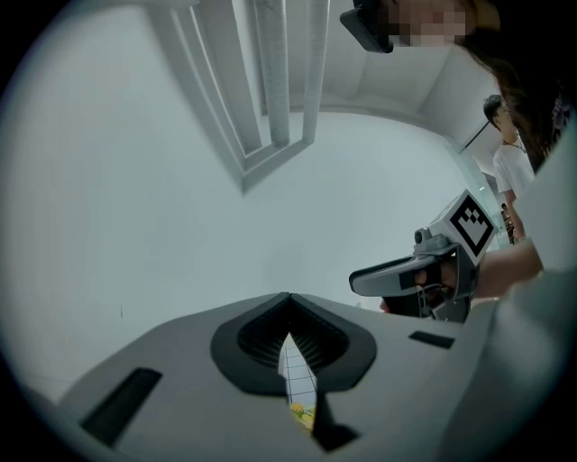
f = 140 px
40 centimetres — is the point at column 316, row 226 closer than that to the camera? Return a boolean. false
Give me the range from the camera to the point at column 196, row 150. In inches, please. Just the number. 14.4
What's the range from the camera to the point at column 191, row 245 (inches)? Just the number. 13.1
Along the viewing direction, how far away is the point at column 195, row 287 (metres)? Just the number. 0.314
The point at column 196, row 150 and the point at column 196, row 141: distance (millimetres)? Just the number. 35
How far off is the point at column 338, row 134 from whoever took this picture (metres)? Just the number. 0.972
